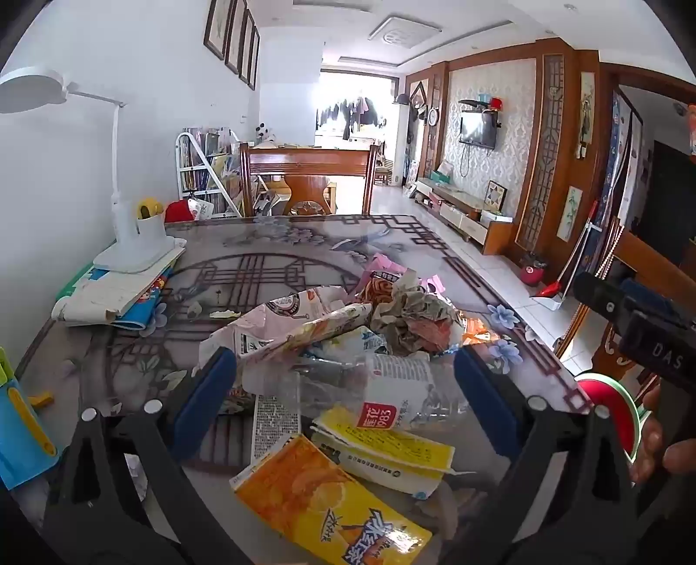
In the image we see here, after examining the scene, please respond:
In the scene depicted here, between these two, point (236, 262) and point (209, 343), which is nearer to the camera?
point (209, 343)

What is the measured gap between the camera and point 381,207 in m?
3.577

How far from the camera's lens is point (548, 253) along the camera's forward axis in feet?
6.483

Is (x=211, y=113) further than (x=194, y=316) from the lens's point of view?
Yes

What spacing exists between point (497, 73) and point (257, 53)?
9.250ft

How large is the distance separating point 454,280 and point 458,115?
372.5cm

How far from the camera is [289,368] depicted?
19.5 cm

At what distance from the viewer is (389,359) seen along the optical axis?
19.4cm

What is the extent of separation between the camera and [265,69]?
100.67 inches

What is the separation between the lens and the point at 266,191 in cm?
185.1

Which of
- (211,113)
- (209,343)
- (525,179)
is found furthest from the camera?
(525,179)

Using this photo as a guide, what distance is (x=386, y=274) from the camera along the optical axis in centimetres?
32.5

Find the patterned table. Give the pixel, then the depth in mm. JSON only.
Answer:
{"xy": [131, 361], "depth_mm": 253}

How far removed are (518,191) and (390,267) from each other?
107.70 inches

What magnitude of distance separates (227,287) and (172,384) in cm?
20.8

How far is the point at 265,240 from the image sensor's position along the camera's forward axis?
591mm

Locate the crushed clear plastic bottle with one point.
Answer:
[370, 391]

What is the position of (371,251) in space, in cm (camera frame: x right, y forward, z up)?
(5.4, 57.5, 4.7)

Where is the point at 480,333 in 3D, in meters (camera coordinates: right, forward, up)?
(0.180, 0.323, -0.081)
